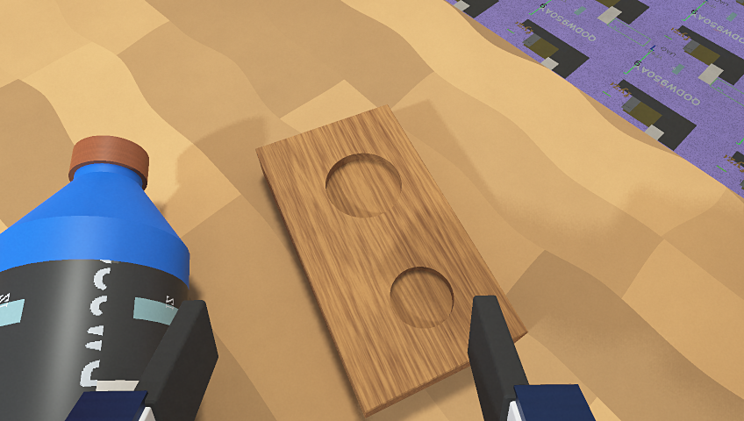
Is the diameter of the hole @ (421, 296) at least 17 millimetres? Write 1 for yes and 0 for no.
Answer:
1
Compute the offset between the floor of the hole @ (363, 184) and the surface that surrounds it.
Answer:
6 millimetres
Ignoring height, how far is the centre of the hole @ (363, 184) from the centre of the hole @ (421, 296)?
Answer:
60 millimetres
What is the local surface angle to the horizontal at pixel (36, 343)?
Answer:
7 degrees
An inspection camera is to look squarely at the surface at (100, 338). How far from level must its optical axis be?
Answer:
58 degrees
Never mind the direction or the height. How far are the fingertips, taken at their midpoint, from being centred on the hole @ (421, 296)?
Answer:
41 millimetres
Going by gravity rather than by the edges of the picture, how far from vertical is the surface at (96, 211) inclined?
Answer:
52 degrees
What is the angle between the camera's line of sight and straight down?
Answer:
29 degrees
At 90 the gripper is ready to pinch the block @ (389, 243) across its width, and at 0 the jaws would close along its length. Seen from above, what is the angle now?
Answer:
66 degrees
